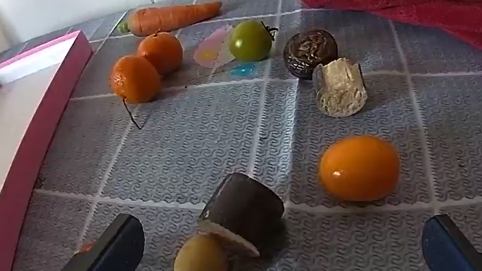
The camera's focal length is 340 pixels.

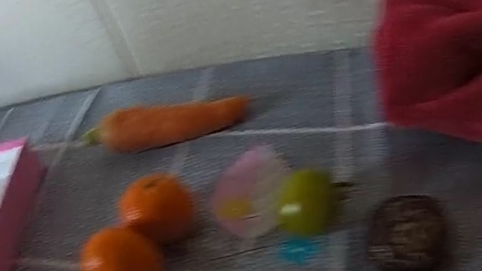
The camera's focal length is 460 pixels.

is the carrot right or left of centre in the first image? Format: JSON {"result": "left"}
